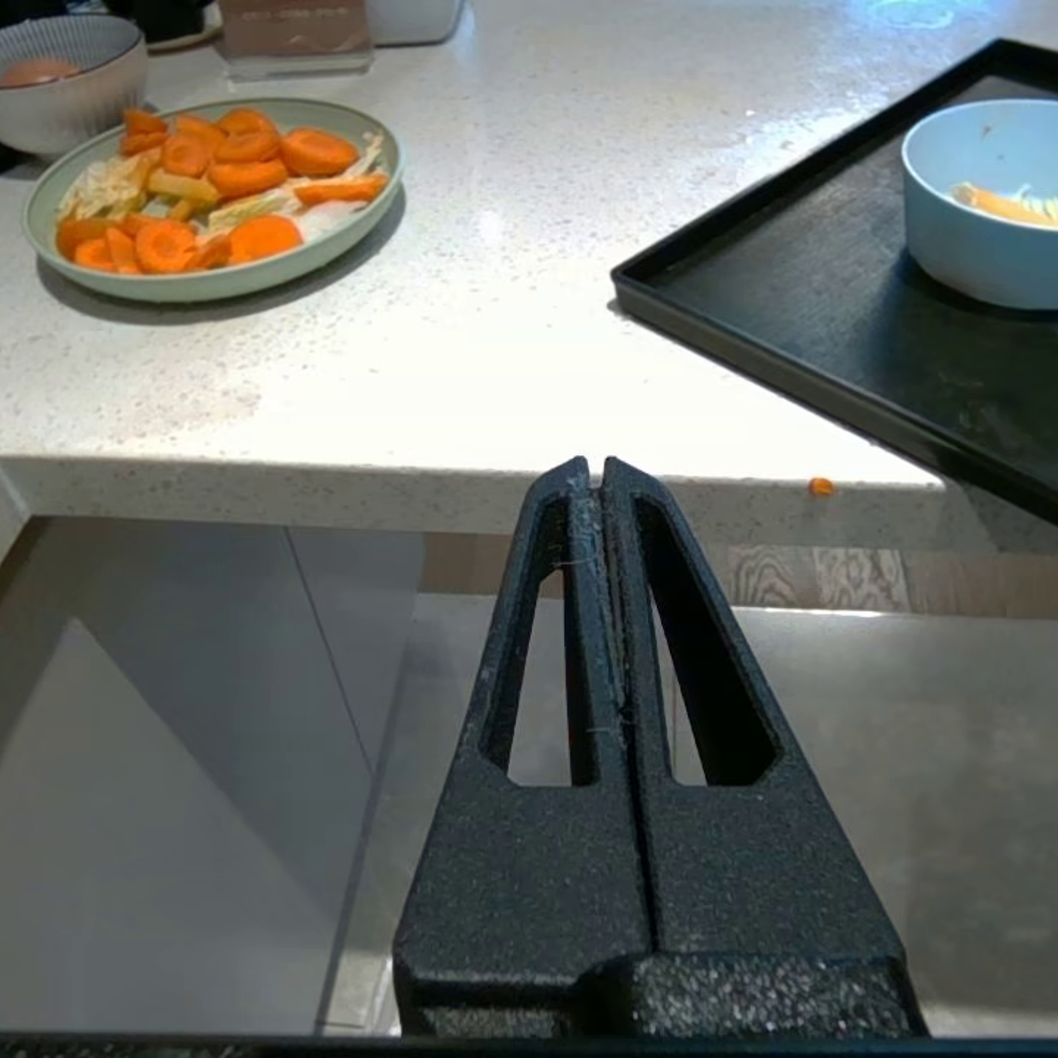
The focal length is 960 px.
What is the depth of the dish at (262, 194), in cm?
48.5
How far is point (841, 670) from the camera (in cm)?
123.6
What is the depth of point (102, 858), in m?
0.526
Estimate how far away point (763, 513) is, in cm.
37.8
